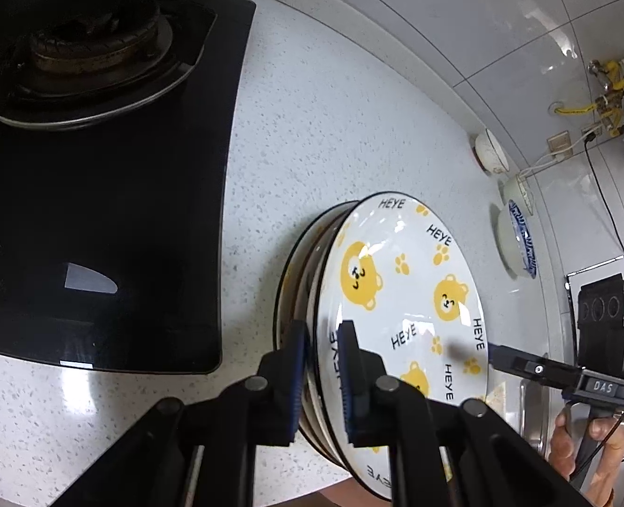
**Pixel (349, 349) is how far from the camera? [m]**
0.097 m

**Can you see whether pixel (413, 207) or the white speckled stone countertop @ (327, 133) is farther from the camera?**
the white speckled stone countertop @ (327, 133)

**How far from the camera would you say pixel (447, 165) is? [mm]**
425 mm

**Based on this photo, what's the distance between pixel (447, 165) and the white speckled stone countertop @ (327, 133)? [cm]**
26.6 cm

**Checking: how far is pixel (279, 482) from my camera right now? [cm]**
14.1 cm

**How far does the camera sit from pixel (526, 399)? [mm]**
406 mm

